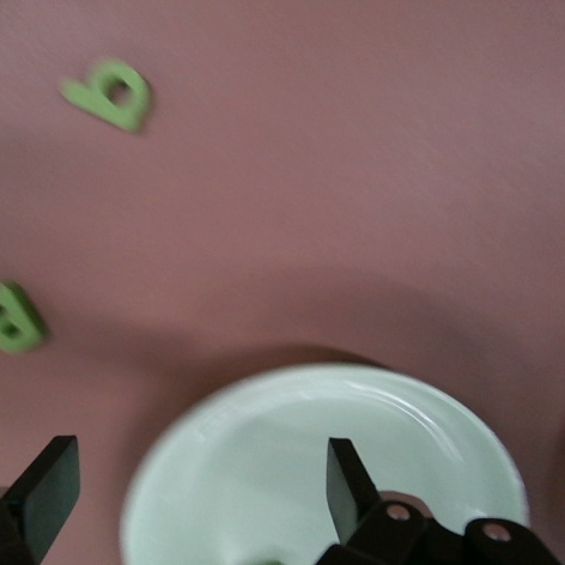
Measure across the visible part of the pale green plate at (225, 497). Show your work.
Physical size ≈ 17.4 cm
Opposite edges: (125, 509), (487, 427)
Size in the image = √((487 - 125)² + (509 - 427)²) = 371 px
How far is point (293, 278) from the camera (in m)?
0.223
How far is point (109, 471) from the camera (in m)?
0.249
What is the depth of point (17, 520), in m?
0.114
